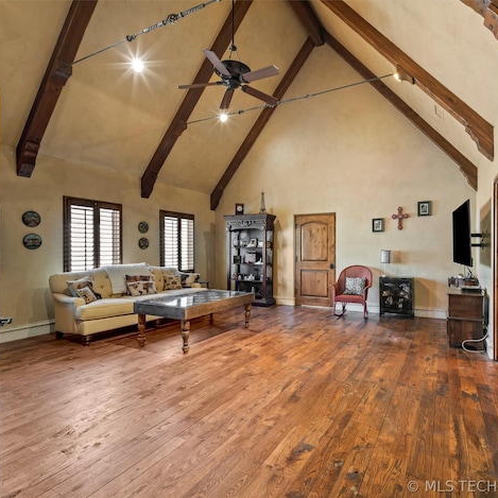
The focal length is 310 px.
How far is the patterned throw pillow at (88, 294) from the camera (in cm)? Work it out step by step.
Opposite edges: (80, 287), (93, 301)
Actual size ≈ 29.1 cm
Apparent size = √((93 - 80)² + (301 - 287)²) = 19 px
Depth = focal length · actual size / apparent size = 310 · 29.1 / 19 = 474.8 cm
